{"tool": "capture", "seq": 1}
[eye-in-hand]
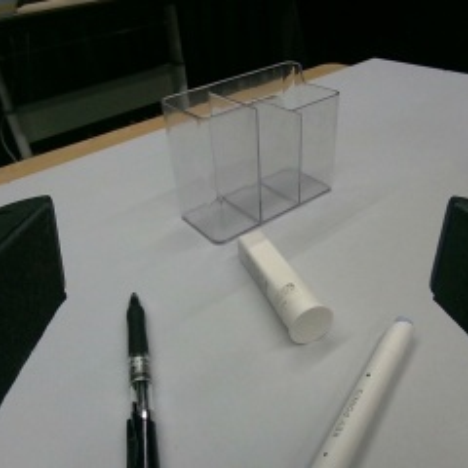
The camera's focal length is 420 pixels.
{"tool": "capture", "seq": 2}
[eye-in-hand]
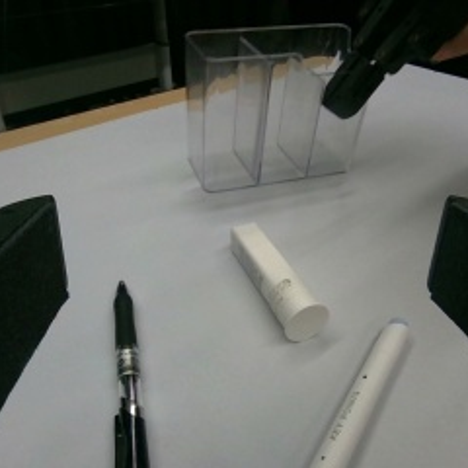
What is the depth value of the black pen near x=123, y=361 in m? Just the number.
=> 0.217
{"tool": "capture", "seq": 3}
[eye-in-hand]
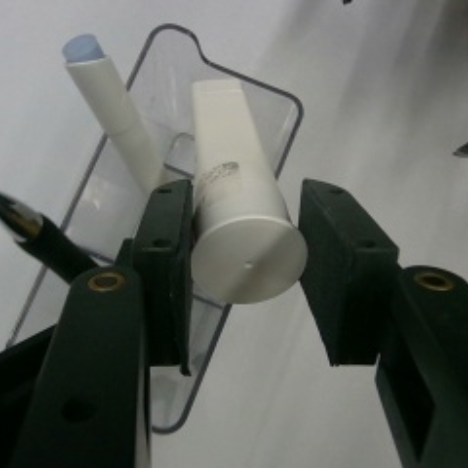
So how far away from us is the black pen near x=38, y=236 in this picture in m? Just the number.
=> 0.119
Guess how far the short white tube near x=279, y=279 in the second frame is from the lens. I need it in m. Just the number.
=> 0.244
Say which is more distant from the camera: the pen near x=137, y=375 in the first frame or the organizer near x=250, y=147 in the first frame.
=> organizer
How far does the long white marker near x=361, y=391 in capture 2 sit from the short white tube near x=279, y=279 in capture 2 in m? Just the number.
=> 0.073
